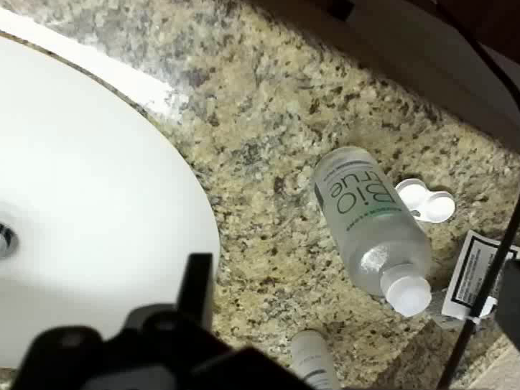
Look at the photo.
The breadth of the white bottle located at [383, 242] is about 6 cm.
